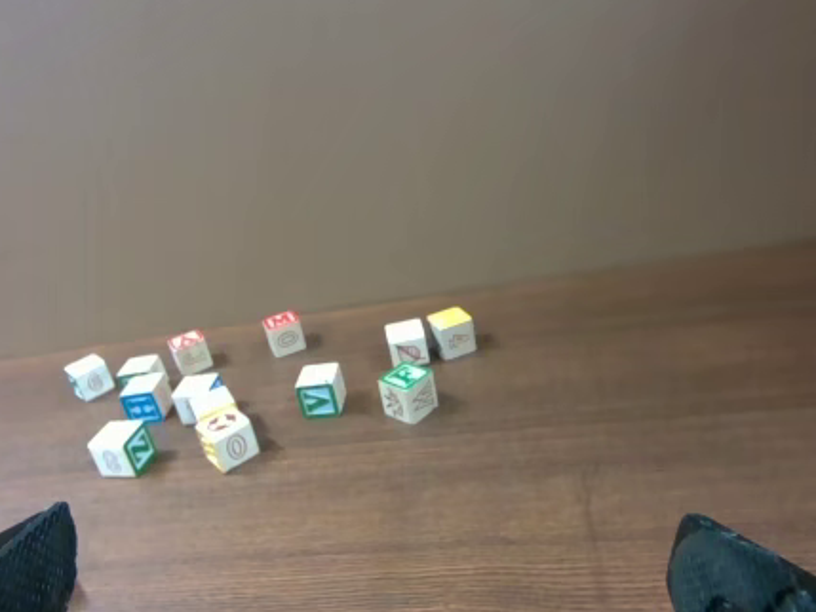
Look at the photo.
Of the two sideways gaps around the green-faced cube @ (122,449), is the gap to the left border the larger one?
no
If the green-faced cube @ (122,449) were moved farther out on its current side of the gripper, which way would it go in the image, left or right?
left
